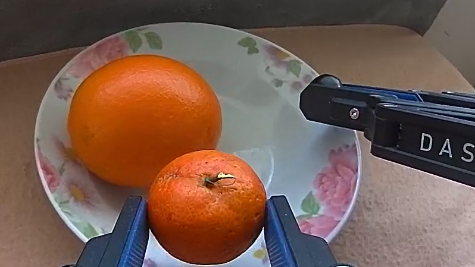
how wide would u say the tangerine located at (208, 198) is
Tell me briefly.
Something like 36 millimeters.
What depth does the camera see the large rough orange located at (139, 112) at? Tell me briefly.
Roughly 155 millimeters from the viewpoint.
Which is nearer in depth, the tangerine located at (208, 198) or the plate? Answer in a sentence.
Pretty sure it's the tangerine.
